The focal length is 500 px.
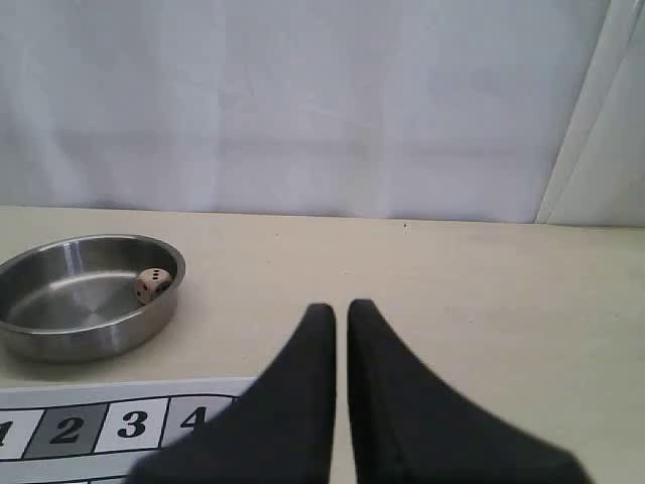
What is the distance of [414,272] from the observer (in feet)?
1.958

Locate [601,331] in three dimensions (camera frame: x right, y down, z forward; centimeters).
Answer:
(28.3, 11.0, 50.7)

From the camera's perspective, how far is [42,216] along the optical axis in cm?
68.4

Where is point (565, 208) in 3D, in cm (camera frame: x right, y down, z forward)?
(35.7, -2.0, 73.0)

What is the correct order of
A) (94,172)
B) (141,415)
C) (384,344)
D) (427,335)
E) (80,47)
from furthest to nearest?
(94,172) > (80,47) > (427,335) > (141,415) > (384,344)

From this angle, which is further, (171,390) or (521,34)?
(521,34)

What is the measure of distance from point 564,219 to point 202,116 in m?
0.541

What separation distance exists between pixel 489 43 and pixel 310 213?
1.073 ft

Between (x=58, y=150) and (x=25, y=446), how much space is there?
1.450 feet

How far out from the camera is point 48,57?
62.4cm

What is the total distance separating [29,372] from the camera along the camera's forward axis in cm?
41.5

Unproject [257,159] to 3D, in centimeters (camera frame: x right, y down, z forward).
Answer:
(-8.9, -8.7, 69.4)

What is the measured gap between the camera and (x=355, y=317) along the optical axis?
105 millimetres

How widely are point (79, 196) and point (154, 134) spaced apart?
0.149 metres

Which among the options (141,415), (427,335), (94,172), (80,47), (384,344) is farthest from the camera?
(94,172)

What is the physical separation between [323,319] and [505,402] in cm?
36.3

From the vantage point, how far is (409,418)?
0.217ft

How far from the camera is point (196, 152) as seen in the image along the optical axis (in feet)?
2.252

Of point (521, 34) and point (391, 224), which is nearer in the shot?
point (521, 34)

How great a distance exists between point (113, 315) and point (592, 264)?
1.870 ft

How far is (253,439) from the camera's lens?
0.202ft

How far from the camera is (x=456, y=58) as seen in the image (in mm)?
636

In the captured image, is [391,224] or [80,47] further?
[391,224]
